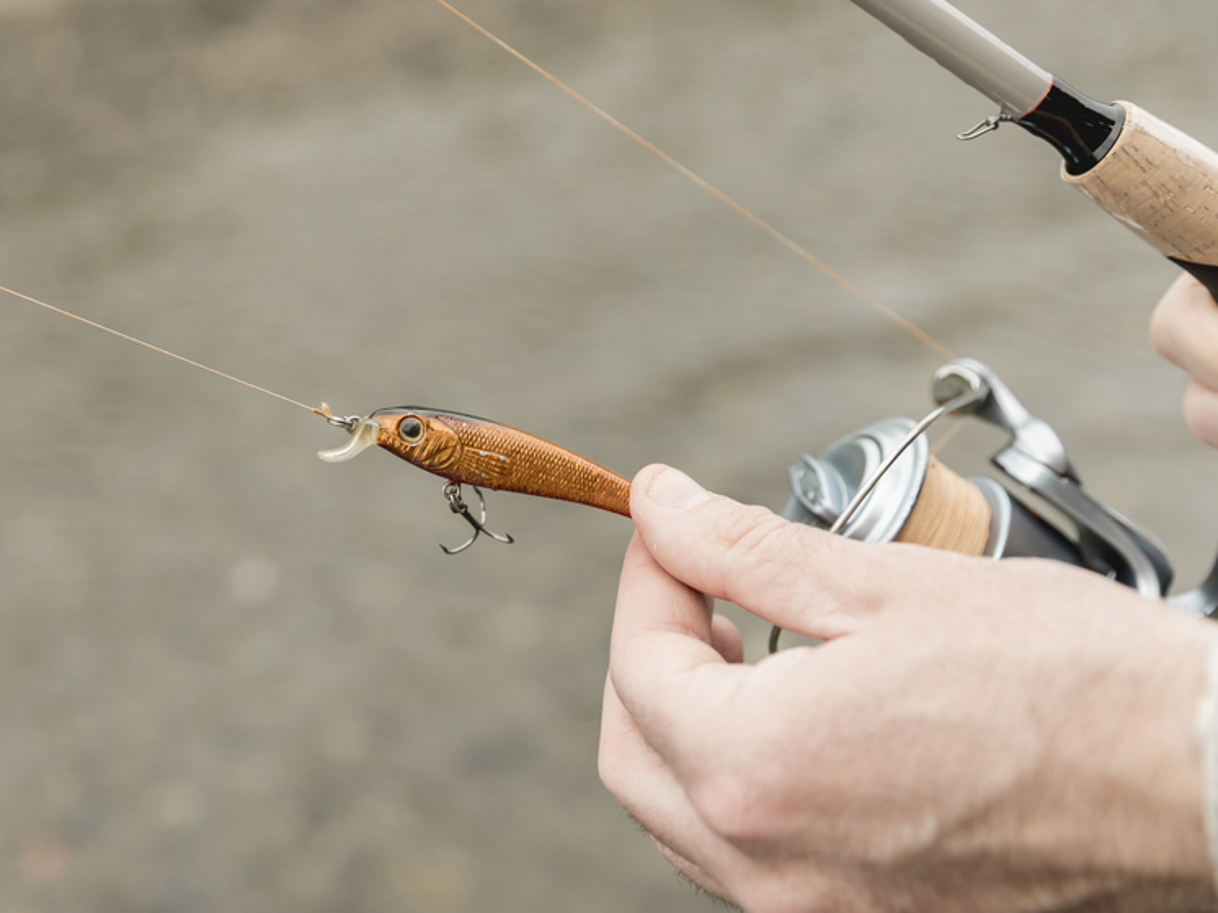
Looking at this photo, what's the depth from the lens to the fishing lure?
24.6 cm

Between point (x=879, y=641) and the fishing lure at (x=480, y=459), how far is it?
10.3 cm

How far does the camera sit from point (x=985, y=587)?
18.4 cm

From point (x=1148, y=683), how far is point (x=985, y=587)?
2.9 cm

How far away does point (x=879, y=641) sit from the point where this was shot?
18.2 cm

